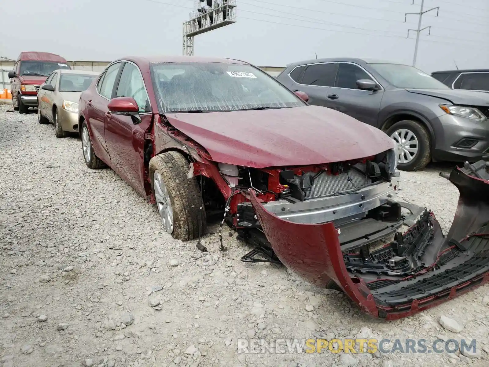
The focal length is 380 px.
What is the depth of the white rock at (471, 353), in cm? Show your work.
Edges: (460, 352), (481, 354)
True span ≈ 11.3 cm
Apparent span = √((481 - 460)² + (354 - 352)²) = 21 px
Depth = focal length · true span / apparent span = 380 · 11.3 / 21 = 204.5 cm
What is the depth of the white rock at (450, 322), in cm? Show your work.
Edges: (439, 319), (462, 329)
True span ≈ 15.3 cm
Apparent span = √((462 - 439)² + (329 - 319)²) = 25 px
Depth = focal length · true span / apparent span = 380 · 15.3 / 25 = 232.6 cm
